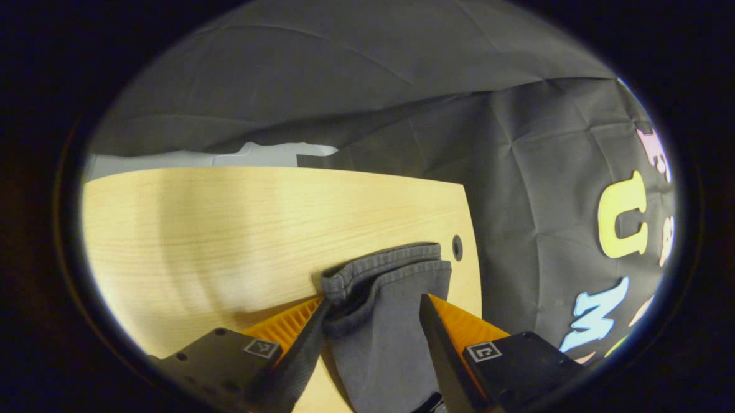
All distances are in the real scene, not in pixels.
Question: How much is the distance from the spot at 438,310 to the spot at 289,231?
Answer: Around 12 centimeters.

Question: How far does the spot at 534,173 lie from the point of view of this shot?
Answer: Around 50 centimeters.

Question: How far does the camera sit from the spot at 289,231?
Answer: Around 14 centimeters.

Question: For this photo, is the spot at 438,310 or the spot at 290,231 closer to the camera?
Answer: The spot at 438,310.

